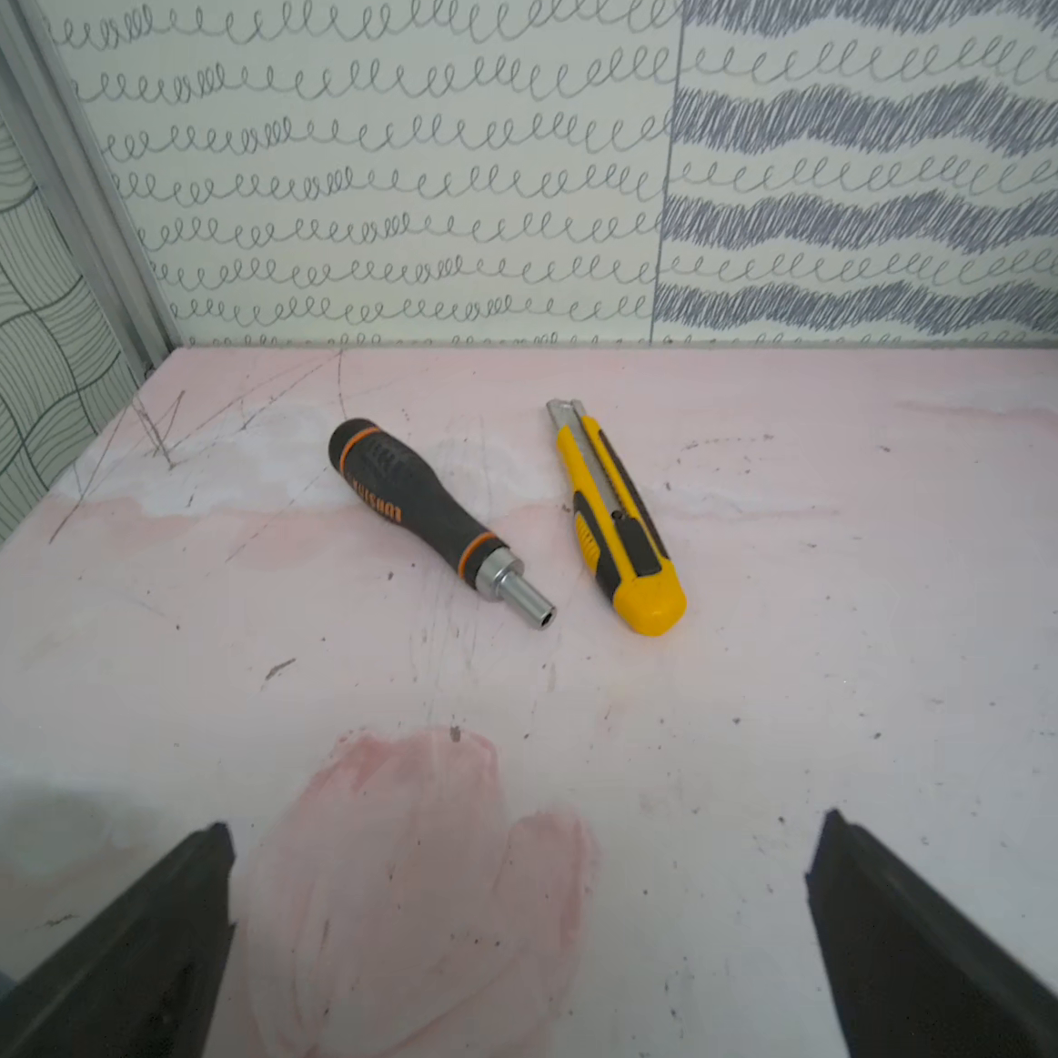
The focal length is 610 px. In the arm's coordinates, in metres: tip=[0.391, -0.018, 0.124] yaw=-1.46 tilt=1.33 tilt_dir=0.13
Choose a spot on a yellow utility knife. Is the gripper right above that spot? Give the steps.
Yellow utility knife: at (613, 522)
Where the gripper would land: (552, 1050)
Offset right in the image ≈ 0.035 m
Offset up in the image ≈ 0.179 m
Image right, in the arm's axes = (cos(yaw), sin(yaw)) = (cos(-1.46), sin(-1.46)) = (0.111, -0.994)
Image up, in the arm's axes = (-sin(yaw), cos(yaw)) = (0.994, 0.111)
Move = offset right * image right + offset up * image up = 0.035 * (0.111, -0.994) + 0.179 * (0.994, 0.111) = (0.182, -0.015) m
Goal = tip + move = (0.391, -0.018) + (0.182, -0.015) = (0.573, -0.033) m
Distance to move = sqrt(0.182^2 + (-0.015)^2) = 0.183 m
Lined up (within 0.02 m)? 0.183 >= 0.02, so no
